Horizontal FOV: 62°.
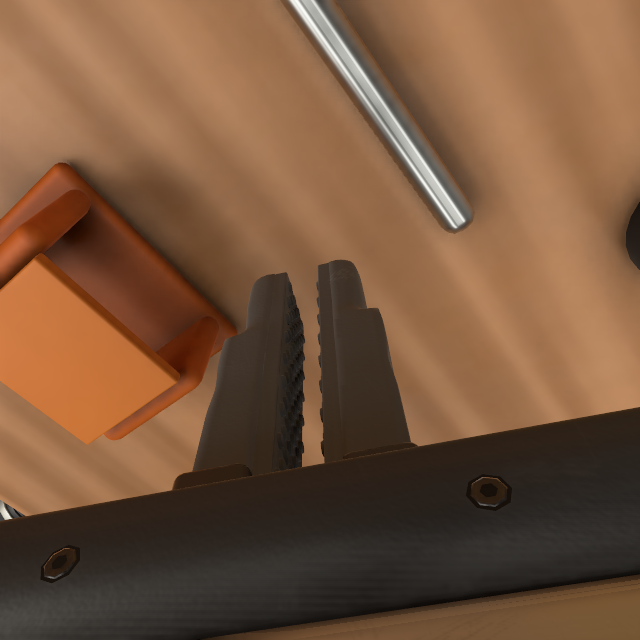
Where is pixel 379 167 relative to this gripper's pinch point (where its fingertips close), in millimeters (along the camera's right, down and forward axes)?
(26, -52, 49)

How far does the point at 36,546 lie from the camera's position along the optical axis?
0.066 meters

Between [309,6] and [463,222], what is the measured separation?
3.54 inches

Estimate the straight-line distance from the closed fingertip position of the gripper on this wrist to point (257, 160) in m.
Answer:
0.076

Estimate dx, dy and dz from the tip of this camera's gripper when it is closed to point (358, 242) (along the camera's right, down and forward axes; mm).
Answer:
(19, -25, 66)

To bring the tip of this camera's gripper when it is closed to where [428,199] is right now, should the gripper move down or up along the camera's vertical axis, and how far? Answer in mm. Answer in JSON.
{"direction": "up", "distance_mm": 38}

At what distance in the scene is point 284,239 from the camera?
0.716 feet

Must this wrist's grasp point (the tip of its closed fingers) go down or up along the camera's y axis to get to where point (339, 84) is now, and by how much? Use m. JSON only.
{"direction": "up", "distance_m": 0.073}

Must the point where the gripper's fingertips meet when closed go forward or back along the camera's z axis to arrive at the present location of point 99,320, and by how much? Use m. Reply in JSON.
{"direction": "forward", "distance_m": 0.019}

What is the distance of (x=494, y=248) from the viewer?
218 millimetres

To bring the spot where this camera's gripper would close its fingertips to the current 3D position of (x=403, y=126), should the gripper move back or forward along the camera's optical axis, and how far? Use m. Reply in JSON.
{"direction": "forward", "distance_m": 0.029}

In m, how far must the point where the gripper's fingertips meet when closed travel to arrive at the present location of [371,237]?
0.074

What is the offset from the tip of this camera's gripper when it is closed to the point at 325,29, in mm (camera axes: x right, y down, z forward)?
(5, -85, 14)

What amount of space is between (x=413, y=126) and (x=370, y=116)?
15 millimetres

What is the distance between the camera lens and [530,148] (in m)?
0.197

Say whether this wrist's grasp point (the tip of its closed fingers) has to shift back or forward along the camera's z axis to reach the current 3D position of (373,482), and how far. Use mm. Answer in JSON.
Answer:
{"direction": "back", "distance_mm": 90}

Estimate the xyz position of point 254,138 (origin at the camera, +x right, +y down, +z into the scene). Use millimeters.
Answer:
(-24, -68, 198)

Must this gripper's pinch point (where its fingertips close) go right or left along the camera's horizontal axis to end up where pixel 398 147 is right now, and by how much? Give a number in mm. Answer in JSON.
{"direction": "right", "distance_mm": 30}

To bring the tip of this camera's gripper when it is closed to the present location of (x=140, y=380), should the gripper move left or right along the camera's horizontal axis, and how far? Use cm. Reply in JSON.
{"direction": "left", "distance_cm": 5.9}
